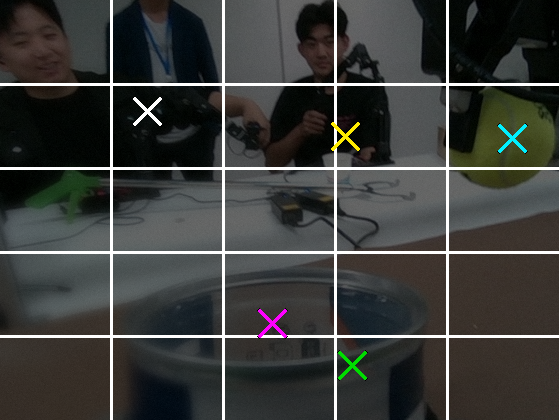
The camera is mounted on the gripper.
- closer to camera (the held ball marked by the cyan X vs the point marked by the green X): the point marked by the green X
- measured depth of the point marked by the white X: 146.7 centimetres
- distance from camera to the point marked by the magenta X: 14.7 centimetres
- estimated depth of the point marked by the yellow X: 171.1 centimetres
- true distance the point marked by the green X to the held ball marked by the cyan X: 26.5 centimetres
